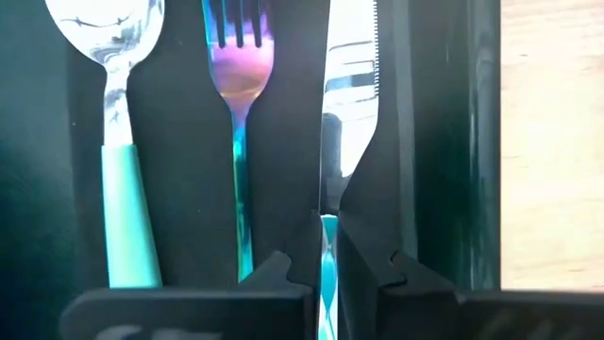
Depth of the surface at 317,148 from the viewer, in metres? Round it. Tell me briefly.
Depth: 0.12 metres.
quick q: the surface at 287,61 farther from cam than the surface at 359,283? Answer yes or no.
Yes
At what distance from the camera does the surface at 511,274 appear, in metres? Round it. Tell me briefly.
Close to 0.12 metres.
